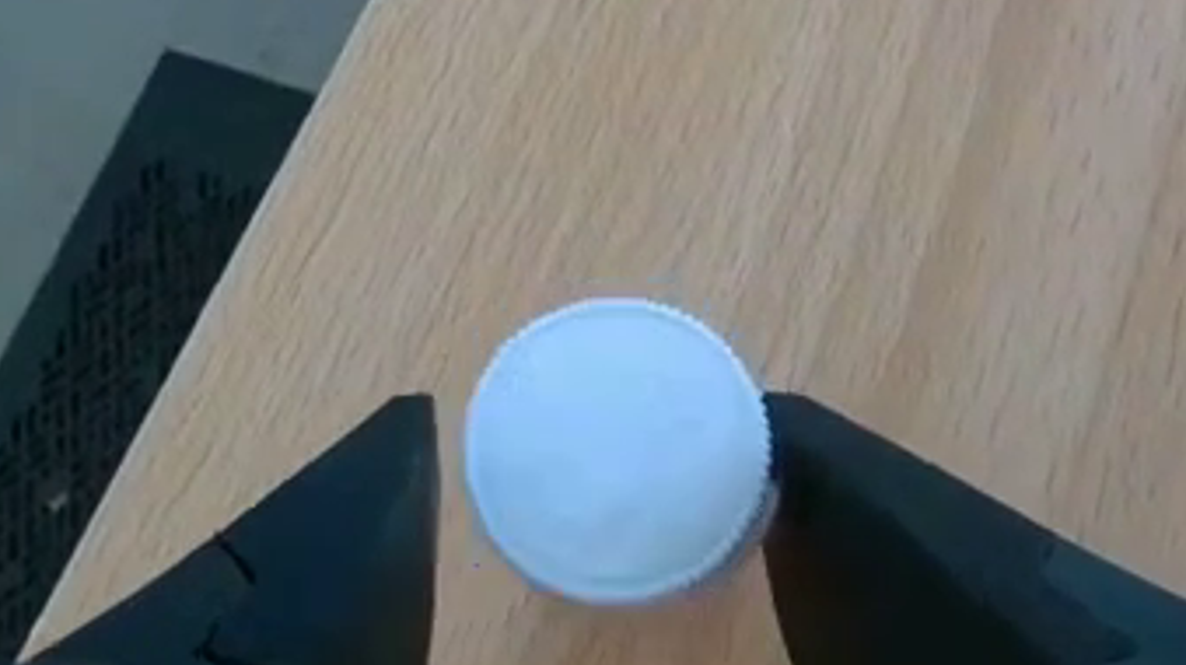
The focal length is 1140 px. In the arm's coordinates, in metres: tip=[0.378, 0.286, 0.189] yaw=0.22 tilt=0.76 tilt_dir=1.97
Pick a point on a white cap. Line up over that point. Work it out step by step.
White cap: at (610, 446)
Going straight down, the gripper lands at: (595, 449)
Offset right in the image ≈ 0.002 m
Offset up in the image ≈ -0.004 m
Image right, in the arm's axes = (cos(yaw), sin(yaw)) = (cos(0.22), sin(0.22)) = (0.976, 0.218)
Image up, in the arm's axes = (-sin(yaw), cos(yaw)) = (-0.218, 0.976)
Move = offset right * image right + offset up * image up = 0.002 * (0.976, 0.218) + (-0.004) * (-0.218, 0.976) = (0.003, -0.003) m
Goal = tip + move = (0.378, 0.286) + (0.003, -0.003) = (0.381, 0.283) m
Length of the move = sqrt(0.003^2 + (-0.003)^2) = 0.004 m
Lined up already (within 0.02 m)? 0.004 < 0.02, so yes
